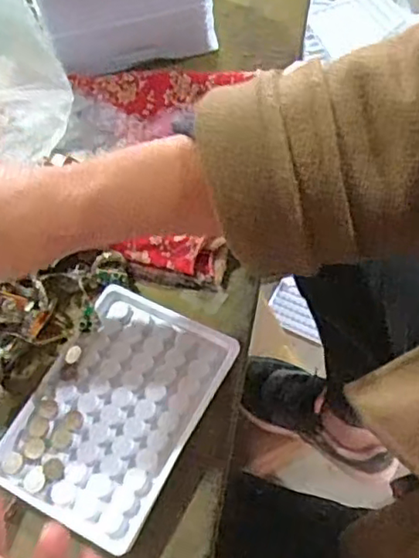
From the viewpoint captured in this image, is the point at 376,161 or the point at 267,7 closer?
the point at 376,161

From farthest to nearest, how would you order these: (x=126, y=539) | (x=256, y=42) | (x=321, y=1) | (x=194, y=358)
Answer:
(x=321, y=1), (x=256, y=42), (x=194, y=358), (x=126, y=539)

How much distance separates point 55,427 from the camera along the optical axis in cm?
35.2

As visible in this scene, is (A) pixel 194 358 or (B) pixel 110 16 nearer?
(A) pixel 194 358

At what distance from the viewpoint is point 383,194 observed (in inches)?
10.46

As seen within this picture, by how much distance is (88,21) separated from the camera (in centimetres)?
45.3

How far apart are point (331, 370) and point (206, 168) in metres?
0.536

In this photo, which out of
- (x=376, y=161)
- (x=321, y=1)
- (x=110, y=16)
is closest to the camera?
(x=376, y=161)

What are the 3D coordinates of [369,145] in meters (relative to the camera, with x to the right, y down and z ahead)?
(0.069, -0.058, 0.261)

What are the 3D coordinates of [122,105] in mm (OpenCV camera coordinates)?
(-66, -132, 462)

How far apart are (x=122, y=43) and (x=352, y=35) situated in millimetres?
717

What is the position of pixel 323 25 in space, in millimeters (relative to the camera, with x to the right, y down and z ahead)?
(203, -453, 1066)

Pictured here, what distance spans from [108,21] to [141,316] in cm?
23.3

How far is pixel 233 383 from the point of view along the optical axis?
0.360 m

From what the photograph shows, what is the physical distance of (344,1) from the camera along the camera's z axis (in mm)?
1053

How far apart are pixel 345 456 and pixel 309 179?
1.940ft

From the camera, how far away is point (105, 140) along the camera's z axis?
1.474 ft

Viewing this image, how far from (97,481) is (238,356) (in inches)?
4.08

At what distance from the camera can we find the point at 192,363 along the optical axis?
0.362 meters

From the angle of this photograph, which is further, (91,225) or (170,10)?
(170,10)

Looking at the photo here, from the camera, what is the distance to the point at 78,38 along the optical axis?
0.466 m

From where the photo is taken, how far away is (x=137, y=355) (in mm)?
369

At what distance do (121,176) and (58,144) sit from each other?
17.8cm
